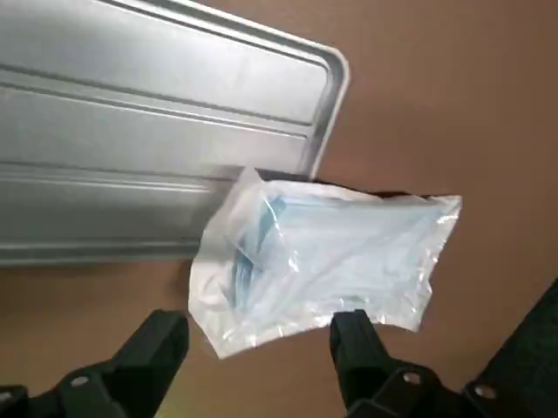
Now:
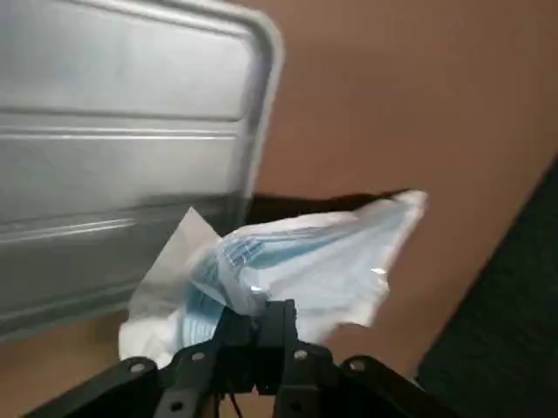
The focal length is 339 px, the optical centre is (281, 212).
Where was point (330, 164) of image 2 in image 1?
[377, 172]
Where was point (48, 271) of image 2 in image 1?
[162, 213]
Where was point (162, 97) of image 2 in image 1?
[261, 101]
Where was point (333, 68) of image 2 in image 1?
[387, 94]
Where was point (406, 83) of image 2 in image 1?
[450, 114]
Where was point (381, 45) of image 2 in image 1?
[429, 81]
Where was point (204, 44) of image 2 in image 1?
[294, 68]
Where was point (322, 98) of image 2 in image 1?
[375, 117]
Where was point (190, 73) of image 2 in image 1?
[282, 86]
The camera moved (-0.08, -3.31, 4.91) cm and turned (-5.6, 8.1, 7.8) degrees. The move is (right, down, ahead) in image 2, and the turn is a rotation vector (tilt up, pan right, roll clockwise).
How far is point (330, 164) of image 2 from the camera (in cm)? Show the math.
Same point in image 1: (377, 172)
Lens distortion: small
Without the rotation = (377, 172) rotated by (5.6, -8.1, -7.8) degrees = (320, 130)
Disparity in y = 130 - 164 = -34 px
Pixels from centre = 130 - 212 = -82 px
Depth = (focal length * move down - pixels from centre * move ahead) / disparity = (339 * (-3.31) - (-82) * 4.91) / (-34) = (-1122.09 - (-402.62)) / (-34) = -719.47 / (-34) = 21.2 cm
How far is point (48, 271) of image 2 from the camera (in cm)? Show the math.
Same point in image 1: (162, 213)
Lens distortion: small
Without the rotation = (162, 213) rotated by (5.6, -8.1, -7.8) degrees = (104, 199)
Disparity in y = 199 - 271 = -72 px
Pixels from centre = 199 - 212 = -13 px
Depth = (focal length * move down - pixels from centre * move ahead) / disparity = (339 * (-3.31) - (-13) * 4.91) / (-72) = (-1122.09 - (-63.83)) / (-72) = -1058.26 / (-72) = 14.7 cm
